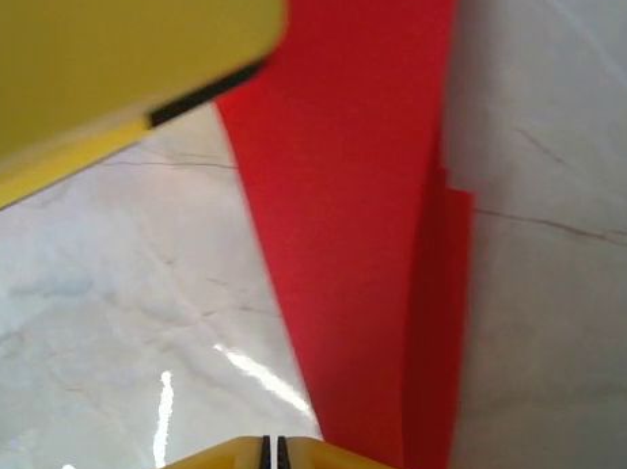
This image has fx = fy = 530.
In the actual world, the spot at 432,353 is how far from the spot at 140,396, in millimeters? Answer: My estimate is 97 millimeters.
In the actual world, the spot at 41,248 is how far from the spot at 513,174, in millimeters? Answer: My estimate is 143 millimeters.
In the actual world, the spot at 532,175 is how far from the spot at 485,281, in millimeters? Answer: My estimate is 16 millimeters.
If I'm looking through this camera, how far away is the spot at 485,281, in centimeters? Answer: It's about 7.6 centimeters away.
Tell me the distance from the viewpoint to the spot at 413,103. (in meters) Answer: It's 0.073 meters away.
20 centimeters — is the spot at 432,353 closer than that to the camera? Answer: Yes.
